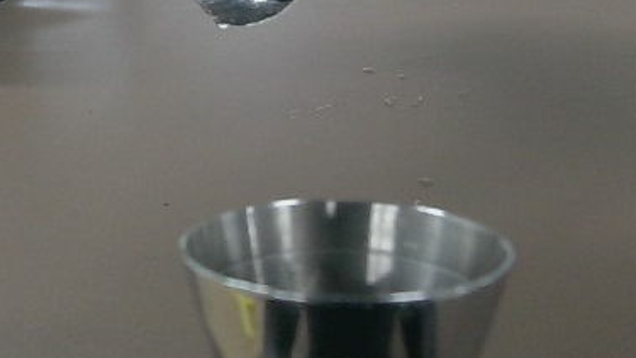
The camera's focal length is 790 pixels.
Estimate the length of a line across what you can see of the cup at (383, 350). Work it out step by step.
True size ≈ 3.7 cm
Opposite edges: (214, 350), (479, 350)
Size in the image = 479 − 214 = 265 px
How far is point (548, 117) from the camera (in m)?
0.56
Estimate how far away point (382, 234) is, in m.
0.14
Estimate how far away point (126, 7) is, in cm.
89.2
